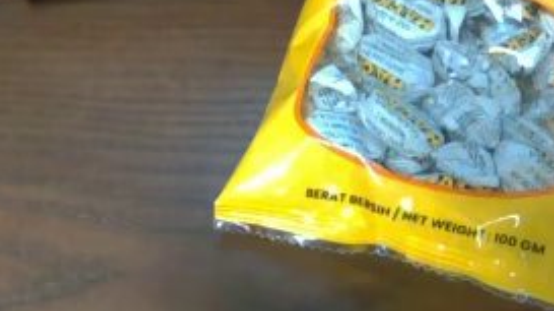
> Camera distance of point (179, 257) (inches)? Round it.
8 inches
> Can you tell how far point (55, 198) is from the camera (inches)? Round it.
8 inches
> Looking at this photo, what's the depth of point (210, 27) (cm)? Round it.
24 centimeters
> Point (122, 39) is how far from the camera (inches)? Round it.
9 inches
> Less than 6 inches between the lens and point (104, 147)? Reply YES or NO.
NO
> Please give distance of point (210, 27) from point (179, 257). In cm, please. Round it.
9 centimeters
